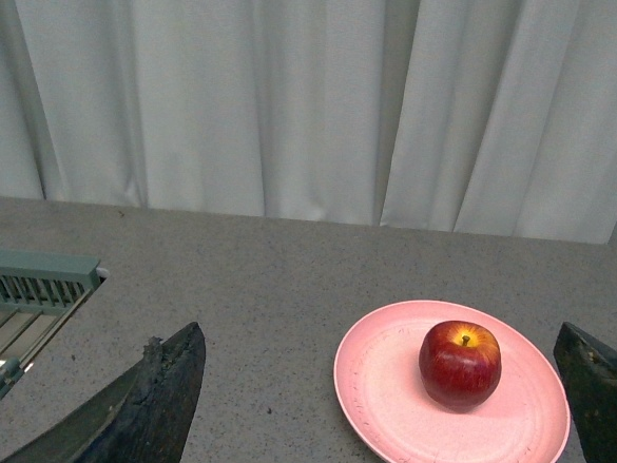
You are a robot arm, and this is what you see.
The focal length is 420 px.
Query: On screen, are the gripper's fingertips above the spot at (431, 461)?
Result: Yes.
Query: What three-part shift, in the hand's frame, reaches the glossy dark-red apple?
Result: Right 101 mm, down 202 mm, forward 199 mm.
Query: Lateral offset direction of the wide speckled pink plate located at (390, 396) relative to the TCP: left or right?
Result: Right.
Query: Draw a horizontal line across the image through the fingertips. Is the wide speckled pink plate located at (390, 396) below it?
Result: Yes.
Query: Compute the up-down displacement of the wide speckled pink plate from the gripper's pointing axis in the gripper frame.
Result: Down 264 mm.
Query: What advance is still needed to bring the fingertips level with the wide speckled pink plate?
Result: About 219 mm.
